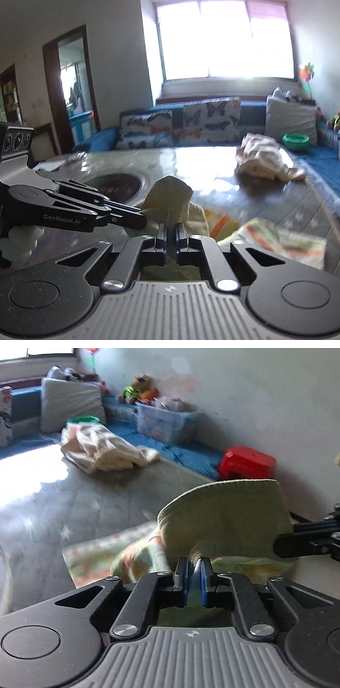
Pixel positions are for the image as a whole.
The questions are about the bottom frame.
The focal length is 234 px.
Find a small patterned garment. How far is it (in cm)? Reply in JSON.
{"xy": [105, 553], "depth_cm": 29.2}
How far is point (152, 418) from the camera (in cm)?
159.3
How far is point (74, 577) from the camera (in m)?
0.25
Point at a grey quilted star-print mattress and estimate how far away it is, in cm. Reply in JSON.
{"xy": [45, 505], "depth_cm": 35.1}
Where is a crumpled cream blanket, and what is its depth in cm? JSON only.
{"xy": [105, 449], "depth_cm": 45.8}
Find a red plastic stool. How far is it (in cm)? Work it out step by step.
Location: (247, 462)
Endpoints: (219, 462), (276, 462)
Size in pixels = 276 - 219 = 57 px
Physical size ≈ 34.7 cm
Depth = focal length × physical size / size in pixels = 234 × 34.7 / 57 = 142.5 cm
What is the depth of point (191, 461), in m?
1.41
